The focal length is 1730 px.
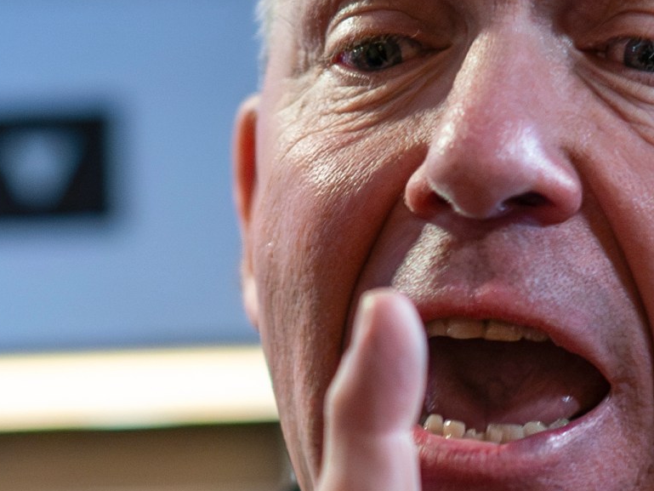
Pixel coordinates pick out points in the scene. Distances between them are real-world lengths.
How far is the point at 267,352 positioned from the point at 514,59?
248mm

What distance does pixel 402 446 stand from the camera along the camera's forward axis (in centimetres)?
62

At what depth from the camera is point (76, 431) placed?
3905 millimetres

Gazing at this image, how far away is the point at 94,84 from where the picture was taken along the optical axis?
3666 mm

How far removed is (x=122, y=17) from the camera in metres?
3.68

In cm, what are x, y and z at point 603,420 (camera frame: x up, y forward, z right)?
(-9, 90, 14)

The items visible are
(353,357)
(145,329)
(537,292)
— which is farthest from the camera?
(145,329)

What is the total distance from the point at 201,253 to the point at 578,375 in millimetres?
2665

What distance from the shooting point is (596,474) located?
2.91 ft

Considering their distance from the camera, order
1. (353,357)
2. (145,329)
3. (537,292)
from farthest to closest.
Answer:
(145,329) > (537,292) > (353,357)

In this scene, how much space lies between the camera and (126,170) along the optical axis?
3635mm

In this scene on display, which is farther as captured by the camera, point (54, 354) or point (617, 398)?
point (54, 354)

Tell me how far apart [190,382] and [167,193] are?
425 millimetres

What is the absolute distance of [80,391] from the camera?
12.5 feet

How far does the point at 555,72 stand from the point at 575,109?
0.02 m

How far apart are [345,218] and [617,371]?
17 cm

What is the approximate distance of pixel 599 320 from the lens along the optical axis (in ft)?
2.97

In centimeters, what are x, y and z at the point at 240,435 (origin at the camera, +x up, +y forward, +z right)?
(-42, 390, -19)

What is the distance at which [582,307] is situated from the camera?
2.94ft

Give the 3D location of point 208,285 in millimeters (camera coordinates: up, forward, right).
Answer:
(-81, 3519, -232)

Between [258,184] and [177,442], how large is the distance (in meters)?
2.84

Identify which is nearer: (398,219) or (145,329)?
(398,219)

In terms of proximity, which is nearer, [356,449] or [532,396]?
[356,449]
